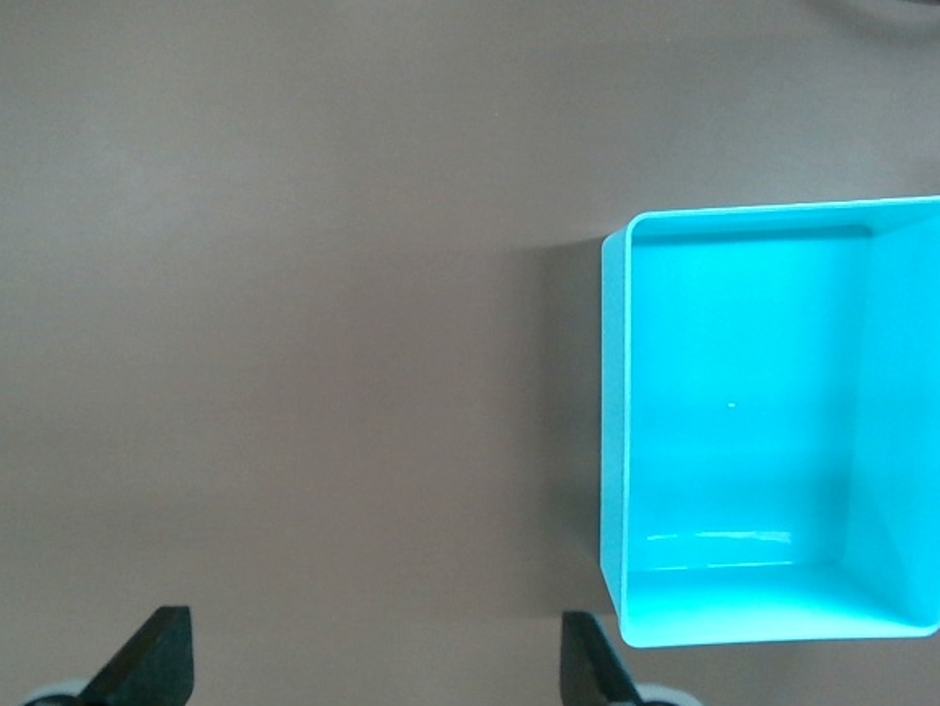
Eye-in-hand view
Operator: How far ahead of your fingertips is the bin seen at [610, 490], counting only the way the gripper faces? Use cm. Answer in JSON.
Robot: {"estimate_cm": 34.0}
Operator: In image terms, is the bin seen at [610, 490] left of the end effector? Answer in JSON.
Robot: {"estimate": false}
